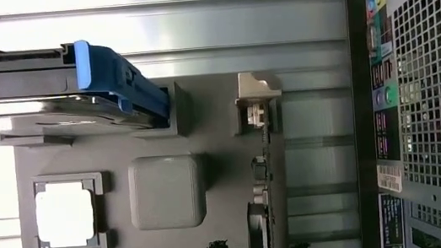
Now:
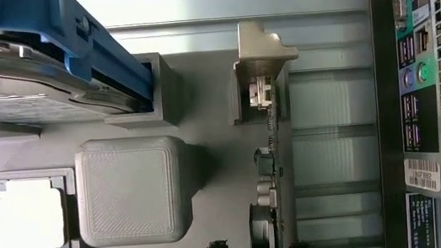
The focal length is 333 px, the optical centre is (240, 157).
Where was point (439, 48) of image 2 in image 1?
[400, 77]
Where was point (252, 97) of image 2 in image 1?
[249, 117]
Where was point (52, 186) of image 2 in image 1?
[84, 188]
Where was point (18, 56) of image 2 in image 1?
[91, 103]
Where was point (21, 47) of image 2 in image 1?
[94, 97]
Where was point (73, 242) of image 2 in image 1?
[101, 234]
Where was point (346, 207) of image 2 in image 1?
[330, 205]
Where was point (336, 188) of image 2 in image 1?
[321, 189]
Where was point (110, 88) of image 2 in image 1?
[140, 113]
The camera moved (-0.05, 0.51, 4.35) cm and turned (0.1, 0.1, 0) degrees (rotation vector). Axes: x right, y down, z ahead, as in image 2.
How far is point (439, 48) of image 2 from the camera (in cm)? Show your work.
Same point in image 1: (400, 77)
Lens distortion: small
Without the rotation = (400, 77) rotated by (-0.1, -0.1, 0) degrees = (399, 78)
Shift in x = 399 - 439 = -40 px
Pixels from centre = 399 - 240 = 159 px
Depth = (focal length * move right - pixels from centre * move ahead) / shift = (333 * (-0.05) - 159 * 4.35) / (-40) = (-16.65 - 691.65) / (-40) = -708.3 / (-40) = 17.7 cm
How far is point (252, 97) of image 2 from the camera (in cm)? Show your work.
Same point in image 1: (249, 117)
Lens distortion: small
Without the rotation = (249, 117) rotated by (-0.1, -0.1, 0) degrees = (248, 118)
Shift in y = 118 - 97 = 21 px
Pixels from centre = 118 - 157 = -39 px
Depth = (focal length * move down - pixels from centre * move ahead) / shift = (333 * 0.51 - (-39) * 4.35) / 21 = (169.83 - (-169.65)) / 21 = 339.48 / 21 = 16.2 cm
